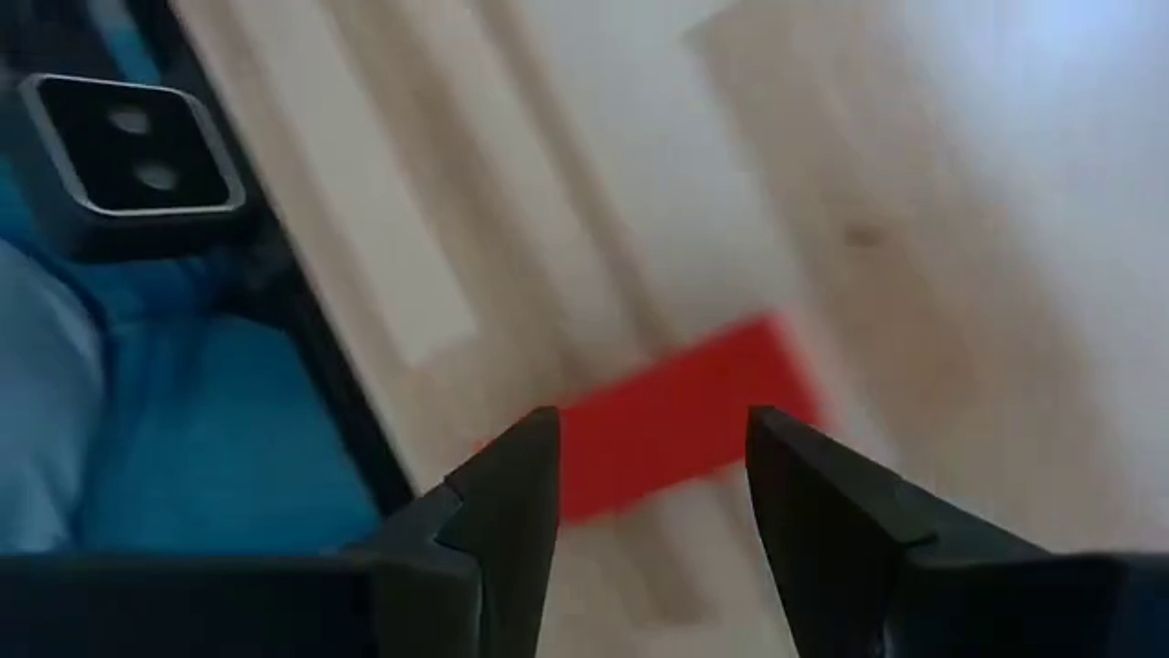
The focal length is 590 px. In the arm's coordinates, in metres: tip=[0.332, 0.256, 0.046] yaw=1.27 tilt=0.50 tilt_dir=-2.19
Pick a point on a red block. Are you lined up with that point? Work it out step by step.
Red block: pixel (654, 430)
Spot straight below the gripper: (707, 384)
Gap right in the picture ≈ -0.012 m
Gap up in the picture ≈ -0.013 m
Picture right, in the arm's axes = (cos(yaw), sin(yaw)) = (cos(1.27), sin(1.27)) = (0.296, 0.955)
Picture up, in the arm's axes = (-sin(yaw), cos(yaw)) = (-0.955, 0.296)
Move = gap right × picture right + gap up × picture up = -0.012 × (0.296, 0.955) + (-0.013) × (-0.955, 0.296) = (0.009, -0.015) m
Goal = tip + move = (0.332, 0.256) + (0.009, -0.015) = (0.341, 0.241) m
Distance to move = √(0.009² + (-0.015)²) = 0.017 m
Lined up (within 0.02 m)? 0.017 < 0.02, so yes
